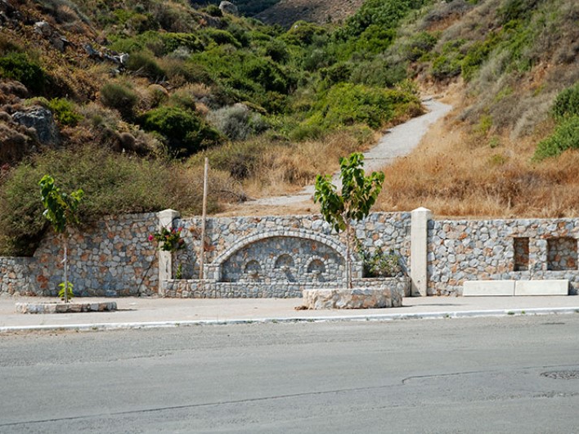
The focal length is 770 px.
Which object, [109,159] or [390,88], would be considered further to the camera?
[390,88]

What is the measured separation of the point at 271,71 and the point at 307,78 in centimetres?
337

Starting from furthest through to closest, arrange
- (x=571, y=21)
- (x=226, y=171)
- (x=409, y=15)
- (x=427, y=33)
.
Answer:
(x=409, y=15)
(x=427, y=33)
(x=571, y=21)
(x=226, y=171)

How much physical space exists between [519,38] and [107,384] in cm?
4310

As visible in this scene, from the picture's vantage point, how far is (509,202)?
25238 millimetres

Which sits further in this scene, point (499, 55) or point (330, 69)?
point (330, 69)

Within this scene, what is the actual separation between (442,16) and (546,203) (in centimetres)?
5018

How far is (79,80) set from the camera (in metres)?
46.6

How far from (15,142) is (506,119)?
2303 cm

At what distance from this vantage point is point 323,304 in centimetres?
1890

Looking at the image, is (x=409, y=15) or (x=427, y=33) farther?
(x=409, y=15)

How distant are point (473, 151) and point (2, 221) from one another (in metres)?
19.7

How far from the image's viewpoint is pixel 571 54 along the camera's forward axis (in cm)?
4100

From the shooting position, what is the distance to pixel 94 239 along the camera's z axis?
26.4 metres

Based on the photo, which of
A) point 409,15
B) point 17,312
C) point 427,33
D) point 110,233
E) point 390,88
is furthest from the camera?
point 409,15

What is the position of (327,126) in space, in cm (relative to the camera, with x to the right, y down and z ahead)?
(234, -557, 4747)

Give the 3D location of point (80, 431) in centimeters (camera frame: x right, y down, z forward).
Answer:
(-202, 208, 752)

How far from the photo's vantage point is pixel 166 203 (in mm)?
27198

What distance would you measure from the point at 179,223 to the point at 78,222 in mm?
4587

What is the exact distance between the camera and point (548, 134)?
33205 mm

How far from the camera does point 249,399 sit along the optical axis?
8631mm

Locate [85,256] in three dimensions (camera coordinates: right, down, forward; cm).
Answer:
(-695, 134, 2643)

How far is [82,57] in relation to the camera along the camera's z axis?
168ft
